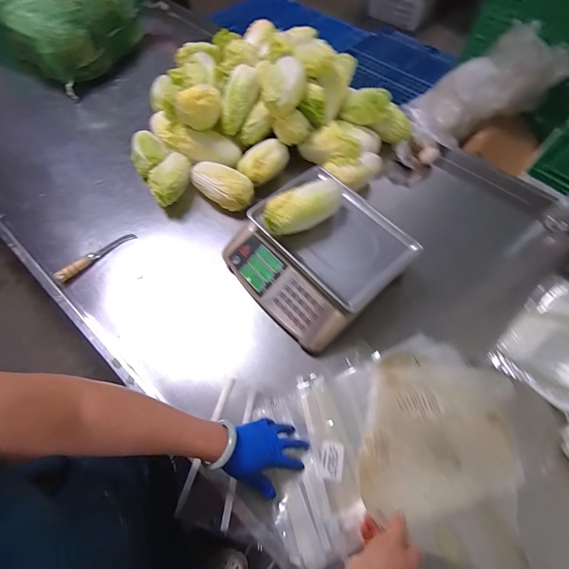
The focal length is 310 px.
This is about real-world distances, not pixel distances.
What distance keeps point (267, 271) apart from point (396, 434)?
401 mm

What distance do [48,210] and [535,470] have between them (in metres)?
1.226

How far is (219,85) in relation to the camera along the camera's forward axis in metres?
0.890

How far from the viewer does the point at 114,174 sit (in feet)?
2.845

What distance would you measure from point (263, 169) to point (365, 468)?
688 millimetres

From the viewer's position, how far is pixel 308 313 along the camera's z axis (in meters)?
0.631

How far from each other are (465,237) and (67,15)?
5.194 ft

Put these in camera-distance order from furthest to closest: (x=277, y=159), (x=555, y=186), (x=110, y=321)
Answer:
(x=555, y=186) > (x=277, y=159) > (x=110, y=321)

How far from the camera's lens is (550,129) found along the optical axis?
1.290 m

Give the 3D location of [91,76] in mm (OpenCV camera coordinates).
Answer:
(-788, -848, 1250)

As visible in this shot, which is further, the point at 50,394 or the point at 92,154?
the point at 92,154

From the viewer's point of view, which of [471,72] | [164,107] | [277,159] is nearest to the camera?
[277,159]

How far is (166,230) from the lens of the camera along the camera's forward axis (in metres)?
0.780

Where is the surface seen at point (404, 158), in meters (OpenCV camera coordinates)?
(0.337, -0.354, 0.863)

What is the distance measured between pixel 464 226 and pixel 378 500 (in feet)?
2.663

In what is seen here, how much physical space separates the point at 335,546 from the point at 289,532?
0.076 metres

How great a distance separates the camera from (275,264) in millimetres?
661

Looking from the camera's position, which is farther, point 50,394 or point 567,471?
point 567,471

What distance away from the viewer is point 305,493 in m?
0.520

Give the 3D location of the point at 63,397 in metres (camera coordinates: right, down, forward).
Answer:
(-0.238, 0.122, 0.330)

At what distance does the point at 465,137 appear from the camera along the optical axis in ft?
4.551

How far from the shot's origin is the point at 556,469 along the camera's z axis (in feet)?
1.835

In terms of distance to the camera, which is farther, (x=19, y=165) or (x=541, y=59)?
(x=541, y=59)
